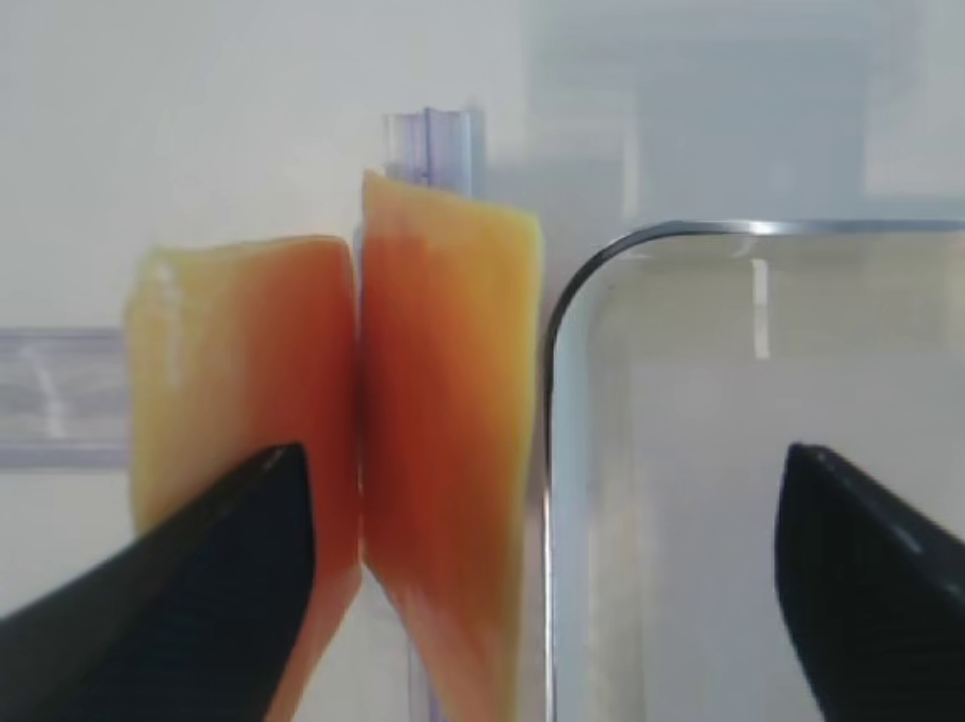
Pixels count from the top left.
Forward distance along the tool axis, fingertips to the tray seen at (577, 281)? Still 0.076 m.
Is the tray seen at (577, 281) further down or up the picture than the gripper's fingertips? The tray seen at (577, 281) is further up in the picture.
